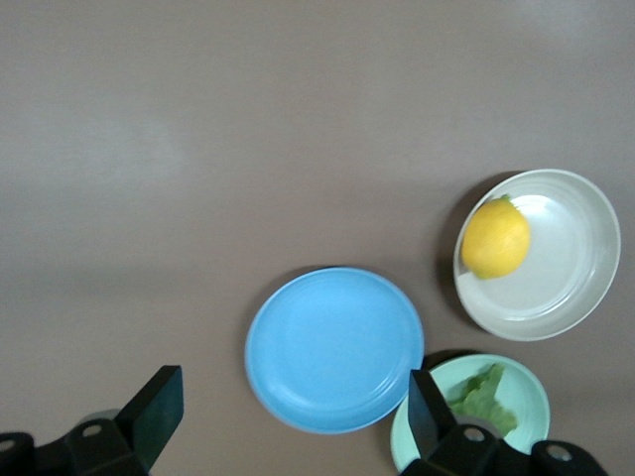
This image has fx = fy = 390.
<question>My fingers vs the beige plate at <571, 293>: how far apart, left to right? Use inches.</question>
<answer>12.1 inches to the right</answer>
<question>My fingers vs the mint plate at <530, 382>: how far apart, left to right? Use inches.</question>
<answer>10.3 inches to the right</answer>
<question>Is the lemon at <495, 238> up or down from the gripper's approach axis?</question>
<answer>Up</answer>
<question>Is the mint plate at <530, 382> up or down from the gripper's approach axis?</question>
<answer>Down</answer>
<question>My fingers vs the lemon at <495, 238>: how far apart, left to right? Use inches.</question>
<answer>7.3 inches to the right</answer>
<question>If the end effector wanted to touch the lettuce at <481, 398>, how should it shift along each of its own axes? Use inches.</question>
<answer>8.0 inches to the right, then 5.9 inches down, then 11.0 inches forward</answer>
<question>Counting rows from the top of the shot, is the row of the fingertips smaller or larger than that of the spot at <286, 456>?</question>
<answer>Smaller</answer>
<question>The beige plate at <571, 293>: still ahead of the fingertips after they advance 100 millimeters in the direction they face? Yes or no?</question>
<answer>Yes</answer>
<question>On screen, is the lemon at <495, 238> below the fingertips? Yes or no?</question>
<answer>No</answer>
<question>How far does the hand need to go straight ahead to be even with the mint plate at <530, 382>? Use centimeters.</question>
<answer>28.3 centimeters</answer>
